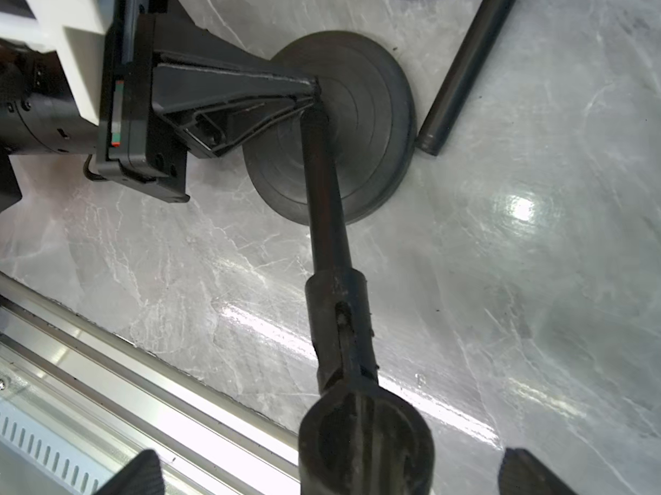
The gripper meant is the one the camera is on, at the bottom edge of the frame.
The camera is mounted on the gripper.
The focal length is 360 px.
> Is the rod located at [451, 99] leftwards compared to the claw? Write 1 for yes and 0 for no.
0
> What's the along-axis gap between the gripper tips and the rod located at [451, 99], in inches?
Approximately 6.1 in.
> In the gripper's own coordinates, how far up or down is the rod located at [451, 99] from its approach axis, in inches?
2.9 in up.
